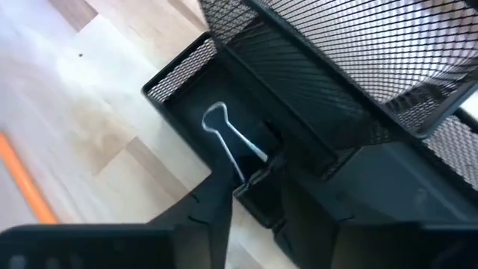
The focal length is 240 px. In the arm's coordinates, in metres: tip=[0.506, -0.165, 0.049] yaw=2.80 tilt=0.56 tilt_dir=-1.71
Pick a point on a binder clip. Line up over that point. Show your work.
Binder clip: at (235, 152)
Going straight down, the gripper lands at: (264, 177)
Offset right in the picture ≈ -0.018 m
Offset up in the picture ≈ 0.016 m
Picture right, in the arm's axes = (cos(yaw), sin(yaw)) = (cos(2.80), sin(2.80)) = (-0.942, 0.335)
Picture up, in the arm's axes = (-sin(yaw), cos(yaw)) = (-0.335, -0.942)
Move = offset right × picture right + offset up × picture up = -0.018 × (-0.942, 0.335) + 0.016 × (-0.335, -0.942) = (0.012, -0.021) m
Target = tip + move = (0.506, -0.165) + (0.012, -0.021) = (0.518, -0.186) m
Length of the move = √(0.012² + (-0.021)²) = 0.024 m
Already lined up (within 0.02 m)? 0.024 ≥ 0.02, so no
